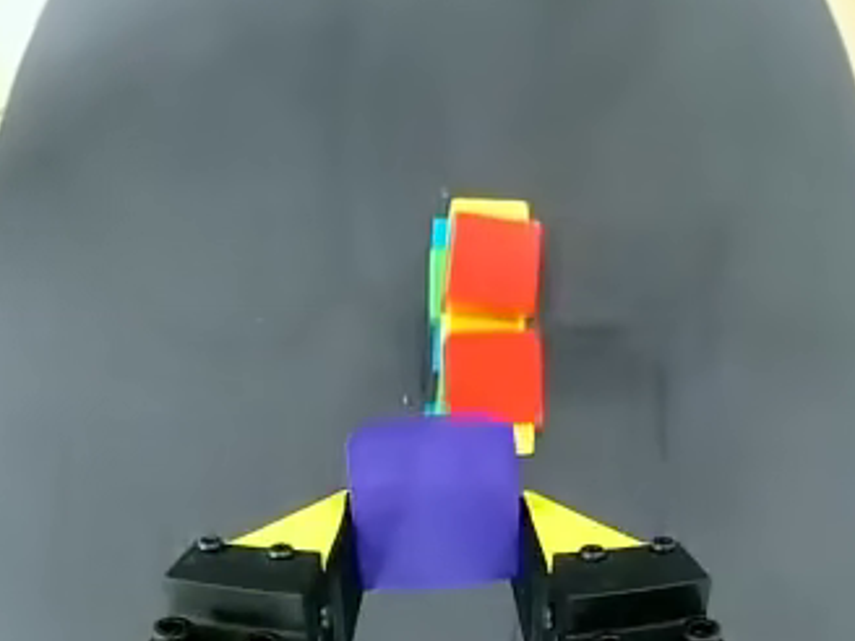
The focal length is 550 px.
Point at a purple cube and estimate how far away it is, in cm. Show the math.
Position in the image: (434, 501)
Edges: (350, 502), (520, 502)
Apparent size = 520 - 350 = 170 px
True size ≈ 3.3 cm
Distance = focal length * true size / apparent size = 550 * 3.3 / 170 = 10.7 cm
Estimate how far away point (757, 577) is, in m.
0.271
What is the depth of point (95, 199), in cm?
29.1
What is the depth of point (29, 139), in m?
0.296
